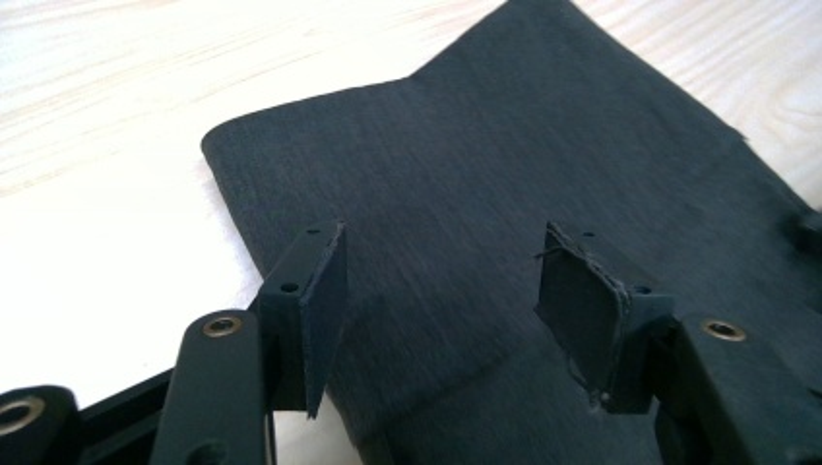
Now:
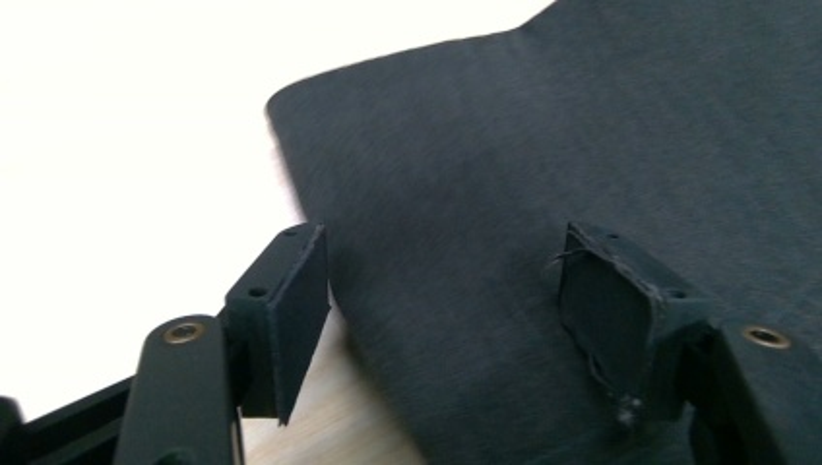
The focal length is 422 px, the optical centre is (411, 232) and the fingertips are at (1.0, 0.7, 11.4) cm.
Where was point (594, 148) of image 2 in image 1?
[466, 167]
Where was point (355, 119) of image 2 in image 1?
[275, 147]
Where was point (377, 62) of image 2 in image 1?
[291, 106]
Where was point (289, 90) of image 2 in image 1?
[220, 128]
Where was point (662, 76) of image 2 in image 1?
[515, 113]
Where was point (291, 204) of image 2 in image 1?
[227, 229]
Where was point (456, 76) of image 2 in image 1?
[357, 114]
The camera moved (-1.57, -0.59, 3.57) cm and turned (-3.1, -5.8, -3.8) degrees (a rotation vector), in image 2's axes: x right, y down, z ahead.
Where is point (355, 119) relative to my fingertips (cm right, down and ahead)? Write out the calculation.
Same point in image 1: (275, 147)
Lens distortion: small
Corrected for the turn = (275, 147) rotated by (3.1, 5.8, 3.8) degrees = (326, 118)
Disparity in x = 326 − 355 = -29 px
Pixels from centre = 326 − 411 = -85 px
Depth = (focal length × move right − pixels from centre × move ahead) / disparity = (422 × (-1.57) − (-85) × 3.57) / (-29) = (-662.54 − (-303.45)) / (-29) = -359.09 / (-29) = 12.4 cm
Right of the camera = (x − centre x) × depth / focal length = (355 − 411) × 12.4 / 422 = -1.6 cm
Down from the camera = (y − centre y) × depth / focal length = (119 − 232) × 12.4 / 422 = -3.3 cm
Offset = (right, down, depth) − fingertips = (-1.6, -3.3, 12.4) − (1.0, 0.7, 11.4) = (-2.6, -4.0, 1.0) cm
Would the fingertips close on that exact spot? no
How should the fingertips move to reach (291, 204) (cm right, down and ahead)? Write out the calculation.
Same point in image 1: (227, 229)
Lens distortion: small, but the parallax is too slight for a reliable depth
Estimated depth ≈ 13.3 cm
Right of the camera = (x − centre x) × depth / focal length = (291 − 411) × 13.3 / 422 = -3.8 cm
Down from the camera = (y − centre y) × depth / focal length = (204 − 232) × 13.3 / 422 = -0.9 cm
Offset = (right, down, depth) − fingertips = (-3.8, -0.9, 13.3) − (1.0, 0.7, 11.4) = (-4.8, -1.6, 1.9) cm
Would the fingertips close on that exact spot? no
